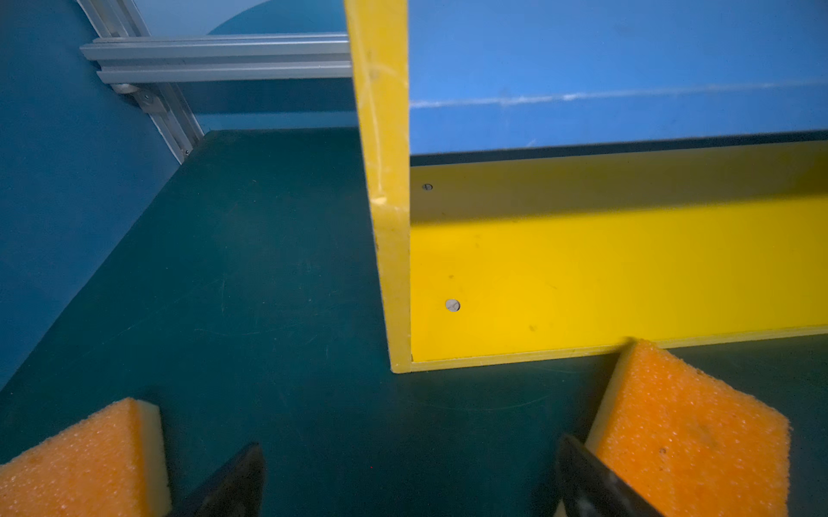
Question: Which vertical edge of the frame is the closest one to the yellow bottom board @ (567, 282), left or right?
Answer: right

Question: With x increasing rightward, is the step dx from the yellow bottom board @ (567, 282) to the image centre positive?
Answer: no

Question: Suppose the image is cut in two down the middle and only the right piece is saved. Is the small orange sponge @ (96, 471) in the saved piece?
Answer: no

